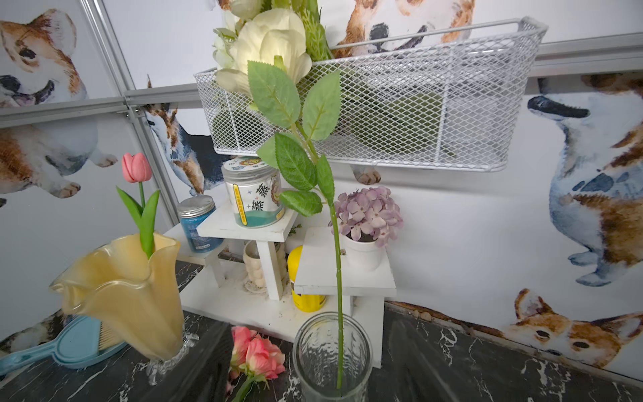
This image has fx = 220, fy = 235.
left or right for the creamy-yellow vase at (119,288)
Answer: Left.
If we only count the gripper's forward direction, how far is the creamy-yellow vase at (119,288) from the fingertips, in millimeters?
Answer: About 143mm.
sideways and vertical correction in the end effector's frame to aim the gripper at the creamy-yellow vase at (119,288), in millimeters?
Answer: Left by 243mm; down by 126mm.
